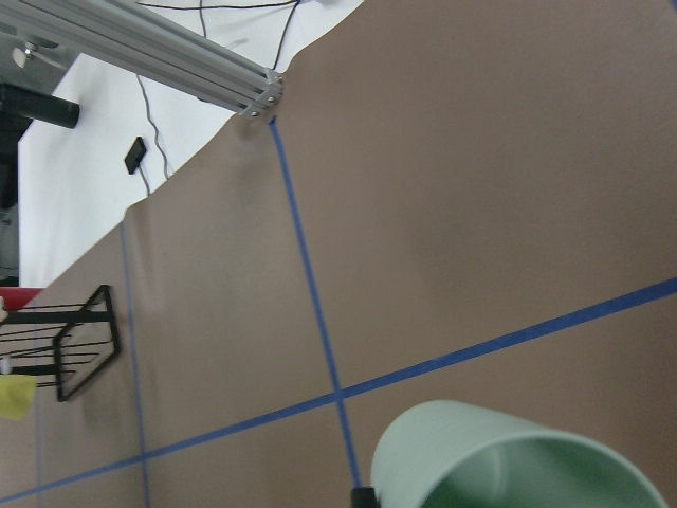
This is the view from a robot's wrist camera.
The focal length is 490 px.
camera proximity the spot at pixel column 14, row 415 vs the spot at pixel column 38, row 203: spot at pixel column 14, row 415
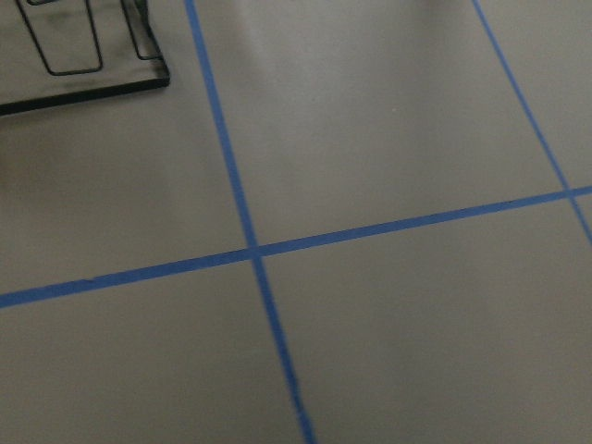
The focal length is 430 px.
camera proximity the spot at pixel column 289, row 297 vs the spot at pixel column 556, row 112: spot at pixel column 289, row 297
